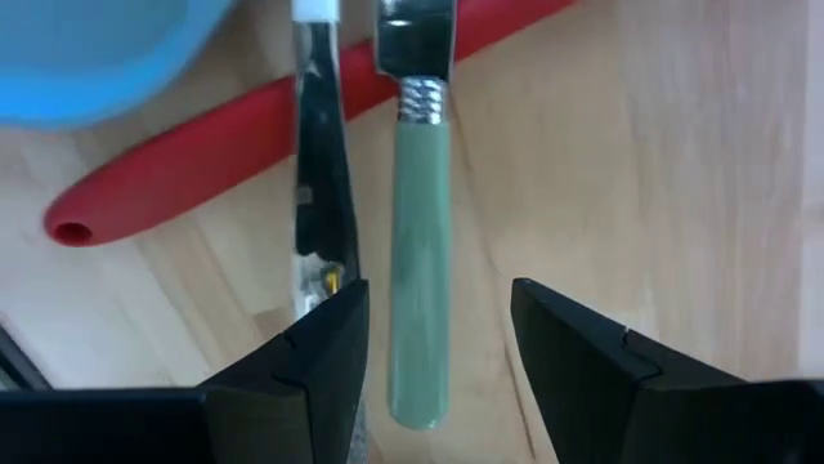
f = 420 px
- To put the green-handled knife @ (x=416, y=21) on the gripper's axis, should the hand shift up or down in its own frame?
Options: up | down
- up
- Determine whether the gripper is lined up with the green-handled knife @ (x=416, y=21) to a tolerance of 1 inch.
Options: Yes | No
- No
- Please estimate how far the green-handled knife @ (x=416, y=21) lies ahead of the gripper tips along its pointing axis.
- 5 millimetres.
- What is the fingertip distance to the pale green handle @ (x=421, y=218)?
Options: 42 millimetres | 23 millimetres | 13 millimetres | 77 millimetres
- 23 millimetres
